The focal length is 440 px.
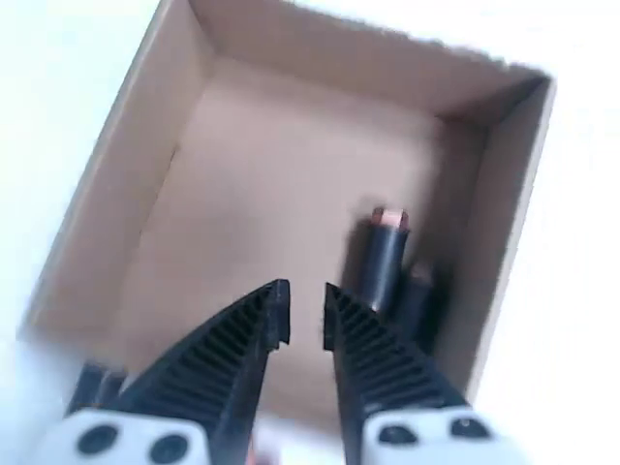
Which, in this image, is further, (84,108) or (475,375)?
(84,108)

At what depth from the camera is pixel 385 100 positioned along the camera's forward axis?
21.7 cm

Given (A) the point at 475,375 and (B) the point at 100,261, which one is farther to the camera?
(B) the point at 100,261

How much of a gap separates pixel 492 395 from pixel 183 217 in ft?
0.532

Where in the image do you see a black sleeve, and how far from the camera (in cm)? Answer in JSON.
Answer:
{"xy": [387, 255], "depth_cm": 19.1}

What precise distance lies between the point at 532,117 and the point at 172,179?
16.1cm

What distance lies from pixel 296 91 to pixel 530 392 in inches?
6.97

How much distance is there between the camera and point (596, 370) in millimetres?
193

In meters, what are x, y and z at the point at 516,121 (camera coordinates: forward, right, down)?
(0.187, 0.089, -0.044)

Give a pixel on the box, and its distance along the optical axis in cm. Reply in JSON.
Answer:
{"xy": [241, 193], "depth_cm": 21.3}

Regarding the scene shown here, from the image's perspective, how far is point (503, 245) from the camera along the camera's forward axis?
0.161 m

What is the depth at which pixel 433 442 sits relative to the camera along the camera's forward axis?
72 millimetres

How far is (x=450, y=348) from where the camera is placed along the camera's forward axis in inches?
6.95

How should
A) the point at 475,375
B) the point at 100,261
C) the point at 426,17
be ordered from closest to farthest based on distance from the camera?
1. the point at 475,375
2. the point at 100,261
3. the point at 426,17

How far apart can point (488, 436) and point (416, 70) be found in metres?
0.158

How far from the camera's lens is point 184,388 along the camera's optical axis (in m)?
0.088

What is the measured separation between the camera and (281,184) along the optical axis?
0.213 m

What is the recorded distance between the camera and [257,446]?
0.636 feet

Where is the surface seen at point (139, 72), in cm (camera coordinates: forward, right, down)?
(17.7, -6.8, -6.2)
